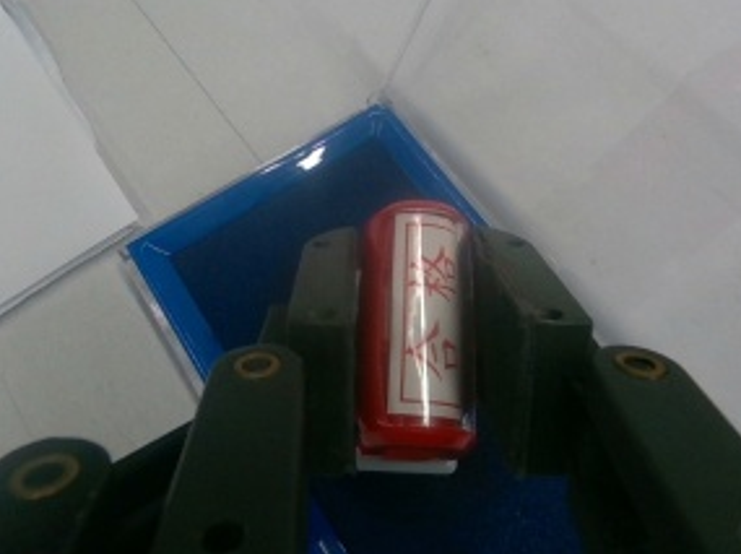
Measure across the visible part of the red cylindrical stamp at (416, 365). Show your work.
Physical size ≈ 4.5 cm
Endpoints: (416, 201), (416, 459)
Size in pixels = 459 − 201 = 258 px
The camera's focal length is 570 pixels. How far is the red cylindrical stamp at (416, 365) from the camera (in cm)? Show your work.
Depth = focal length × physical size / size in pixels = 570 × 4.5 / 258 = 9.9 cm
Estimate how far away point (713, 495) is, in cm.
5.0
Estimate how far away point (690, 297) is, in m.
0.163
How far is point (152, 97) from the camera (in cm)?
18.6
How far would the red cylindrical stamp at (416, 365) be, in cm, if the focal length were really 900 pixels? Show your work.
Depth = focal length × physical size / size in pixels = 900 × 4.5 / 258 = 15.7 cm
